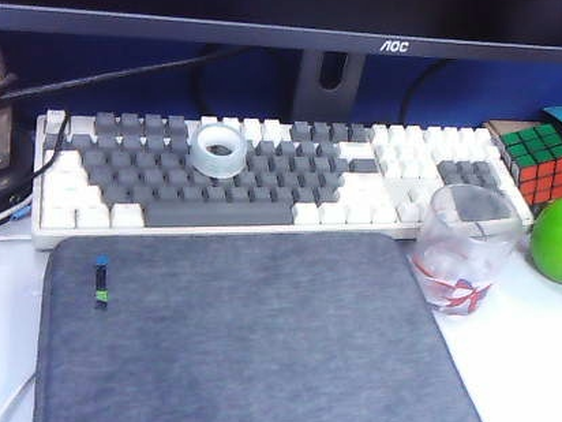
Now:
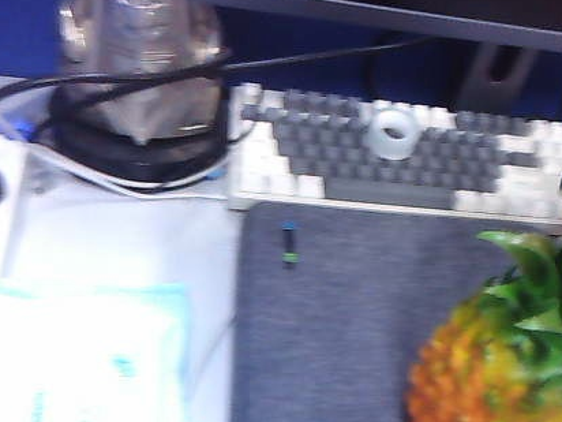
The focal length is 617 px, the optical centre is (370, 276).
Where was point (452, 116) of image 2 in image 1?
[286, 128]
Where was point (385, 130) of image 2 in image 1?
[210, 147]
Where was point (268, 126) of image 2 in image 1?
[74, 155]
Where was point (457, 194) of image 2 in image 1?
[296, 208]
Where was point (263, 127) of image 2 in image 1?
[69, 156]
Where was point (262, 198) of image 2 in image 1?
[69, 234]
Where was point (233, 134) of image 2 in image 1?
[35, 167]
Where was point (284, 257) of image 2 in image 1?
[95, 296]
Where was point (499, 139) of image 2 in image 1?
[338, 148]
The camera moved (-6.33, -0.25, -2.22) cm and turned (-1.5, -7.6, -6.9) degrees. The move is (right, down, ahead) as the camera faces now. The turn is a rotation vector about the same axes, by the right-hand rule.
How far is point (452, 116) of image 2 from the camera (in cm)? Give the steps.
Same point in image 1: (286, 128)
Lens distortion: small
Corrected for the turn = (286, 128) rotated by (1.5, 7.6, 6.9) degrees = (387, 108)
Disparity in x = 387 - 452 = -65 px
Pixels from centre = 387 - 370 = 17 px
Depth = (focal length * move right - pixels from centre * move ahead) / disparity = (617 * (-6.33) - 17 * (-2.22)) / (-65) = (-3905.61 - (-37.74)) / (-65) = -3867.87 / (-65) = 59.5 cm
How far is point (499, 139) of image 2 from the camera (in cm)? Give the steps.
Same point in image 1: (338, 148)
Lens distortion: small
Corrected for the turn = (338, 148) rotated by (1.5, 7.6, 6.9) degrees = (437, 133)
Disparity in x = 437 - 499 = -62 px
Pixels from centre = 437 - 370 = 67 px
Depth = (focal length * move right - pixels from centre * move ahead) / disparity = (617 * (-6.33) - 67 * (-2.22)) / (-62) = (-3905.61 - (-148.74)) / (-62) = -3756.87 / (-62) = 60.6 cm
